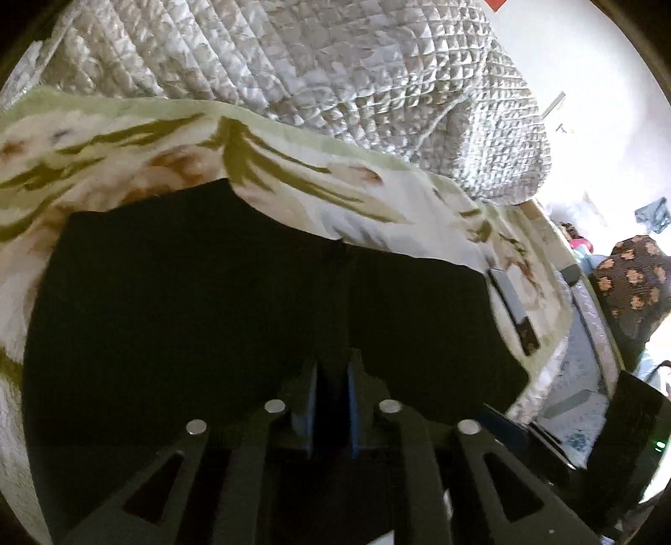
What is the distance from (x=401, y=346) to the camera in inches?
6.92

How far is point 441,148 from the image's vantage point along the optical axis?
512mm

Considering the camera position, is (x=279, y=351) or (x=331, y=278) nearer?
(x=279, y=351)

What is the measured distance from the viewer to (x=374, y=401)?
8.2 centimetres

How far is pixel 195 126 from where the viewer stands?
0.216 meters

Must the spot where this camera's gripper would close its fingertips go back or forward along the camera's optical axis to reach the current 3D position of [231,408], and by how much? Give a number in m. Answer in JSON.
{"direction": "back", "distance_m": 0.027}

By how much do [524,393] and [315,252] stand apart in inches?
13.86

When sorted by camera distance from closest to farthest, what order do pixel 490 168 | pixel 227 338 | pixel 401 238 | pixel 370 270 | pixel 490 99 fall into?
pixel 227 338 < pixel 370 270 < pixel 401 238 < pixel 490 99 < pixel 490 168

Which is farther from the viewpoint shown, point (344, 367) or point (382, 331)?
point (382, 331)

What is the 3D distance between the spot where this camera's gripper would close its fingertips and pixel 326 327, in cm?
2.2

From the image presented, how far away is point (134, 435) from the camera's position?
74mm

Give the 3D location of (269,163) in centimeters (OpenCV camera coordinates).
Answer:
(-6.9, -13.8, 25.7)

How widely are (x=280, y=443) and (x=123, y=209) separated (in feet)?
0.523

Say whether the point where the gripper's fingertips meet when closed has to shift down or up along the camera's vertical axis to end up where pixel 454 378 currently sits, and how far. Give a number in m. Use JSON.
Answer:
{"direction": "down", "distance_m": 0.039}

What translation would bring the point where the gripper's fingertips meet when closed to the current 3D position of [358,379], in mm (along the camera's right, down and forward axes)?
(11, 1, -36)

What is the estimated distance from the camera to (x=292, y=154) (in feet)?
0.970

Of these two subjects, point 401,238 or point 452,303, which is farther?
point 401,238

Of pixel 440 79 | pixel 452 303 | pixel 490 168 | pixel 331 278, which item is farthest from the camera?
pixel 490 168

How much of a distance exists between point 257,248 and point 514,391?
287mm

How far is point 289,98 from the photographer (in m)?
0.338

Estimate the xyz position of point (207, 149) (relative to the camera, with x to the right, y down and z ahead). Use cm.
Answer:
(-12.3, -13.8, 20.8)

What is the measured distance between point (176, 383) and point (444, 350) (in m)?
0.191

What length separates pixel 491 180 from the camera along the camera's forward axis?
66.7cm

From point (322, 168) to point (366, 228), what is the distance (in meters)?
0.114

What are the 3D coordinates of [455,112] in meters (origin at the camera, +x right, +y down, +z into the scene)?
(0.270, -0.382, 0.418)

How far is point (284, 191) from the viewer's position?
0.780 ft

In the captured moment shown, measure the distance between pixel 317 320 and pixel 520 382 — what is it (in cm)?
25.1
